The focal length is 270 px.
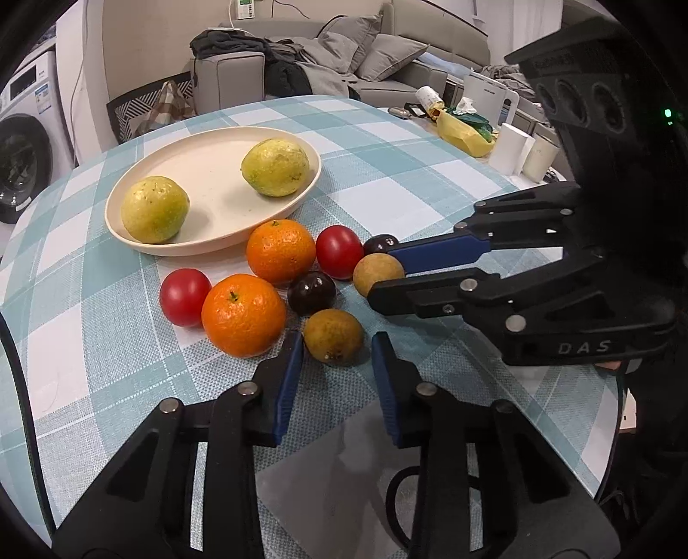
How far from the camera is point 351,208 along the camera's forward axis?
26.0cm

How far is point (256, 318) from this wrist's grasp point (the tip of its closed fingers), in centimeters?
4.5

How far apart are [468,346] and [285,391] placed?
14.7 centimetres

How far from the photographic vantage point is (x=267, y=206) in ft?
0.793

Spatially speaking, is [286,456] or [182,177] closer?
[286,456]

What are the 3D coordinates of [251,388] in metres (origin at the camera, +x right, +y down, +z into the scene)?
(-0.025, 0.034, 0.068)

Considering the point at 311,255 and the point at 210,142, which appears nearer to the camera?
the point at 311,255

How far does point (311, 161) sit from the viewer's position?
10.34 inches

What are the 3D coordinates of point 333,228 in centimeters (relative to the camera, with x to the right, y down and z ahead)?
(-0.3, -3.0, 18.6)

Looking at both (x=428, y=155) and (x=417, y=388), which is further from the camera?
(x=428, y=155)

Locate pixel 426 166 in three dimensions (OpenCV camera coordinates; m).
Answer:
(0.128, -0.150, 0.348)

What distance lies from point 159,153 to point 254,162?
179mm

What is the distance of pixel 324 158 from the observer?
330mm

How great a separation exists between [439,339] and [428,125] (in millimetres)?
936

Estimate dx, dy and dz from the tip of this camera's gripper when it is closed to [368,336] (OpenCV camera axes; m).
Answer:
(0.021, 0.008, 0.039)

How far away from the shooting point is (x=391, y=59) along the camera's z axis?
1.351 metres

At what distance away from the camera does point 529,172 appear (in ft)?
2.202

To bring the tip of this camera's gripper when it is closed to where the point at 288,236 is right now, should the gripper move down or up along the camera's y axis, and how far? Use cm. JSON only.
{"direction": "up", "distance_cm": 5.7}

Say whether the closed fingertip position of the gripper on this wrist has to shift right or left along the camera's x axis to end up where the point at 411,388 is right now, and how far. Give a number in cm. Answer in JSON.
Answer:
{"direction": "right", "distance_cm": 2.3}

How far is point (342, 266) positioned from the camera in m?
0.182

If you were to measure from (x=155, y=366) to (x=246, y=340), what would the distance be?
7.8 cm

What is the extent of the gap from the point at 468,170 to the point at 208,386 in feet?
1.432

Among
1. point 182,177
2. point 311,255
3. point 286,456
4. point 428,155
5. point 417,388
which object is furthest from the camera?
point 428,155

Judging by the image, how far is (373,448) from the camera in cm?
12.4

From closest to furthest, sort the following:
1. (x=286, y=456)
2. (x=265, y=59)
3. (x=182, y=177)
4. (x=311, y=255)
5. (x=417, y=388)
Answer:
(x=417, y=388), (x=286, y=456), (x=311, y=255), (x=182, y=177), (x=265, y=59)

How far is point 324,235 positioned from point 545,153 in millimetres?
873

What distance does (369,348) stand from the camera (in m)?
0.164
